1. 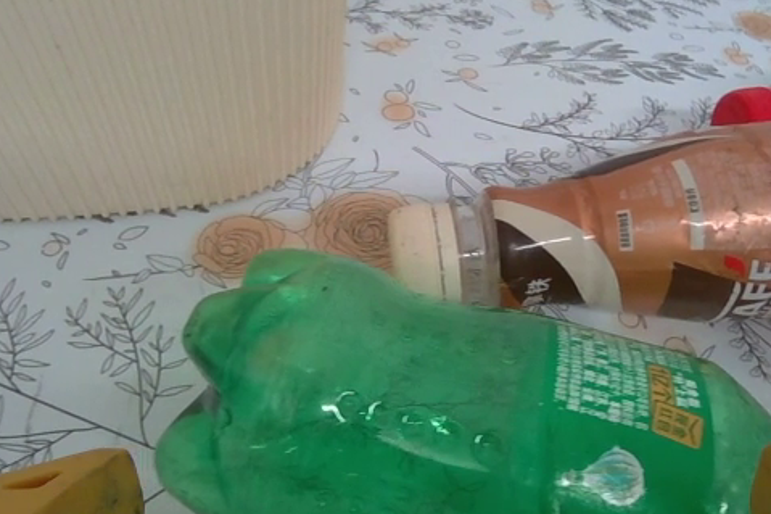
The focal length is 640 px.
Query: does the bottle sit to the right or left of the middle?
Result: right
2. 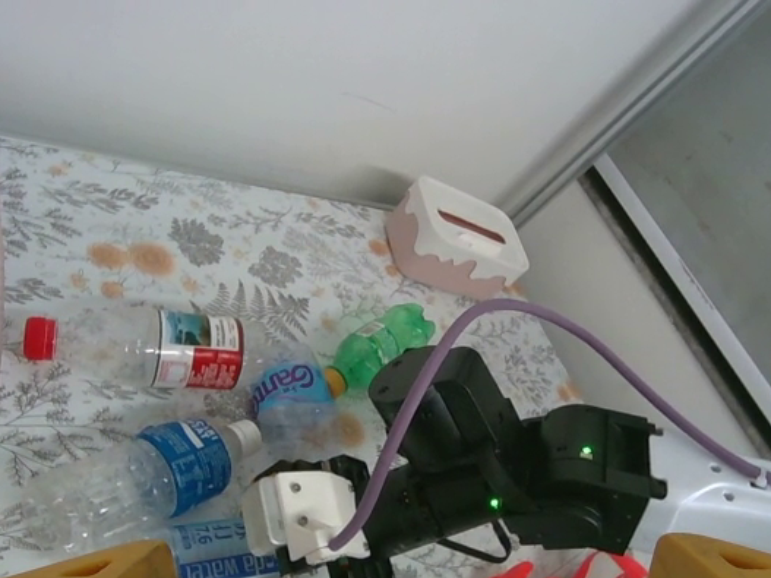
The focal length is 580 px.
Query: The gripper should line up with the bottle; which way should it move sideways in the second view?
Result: left
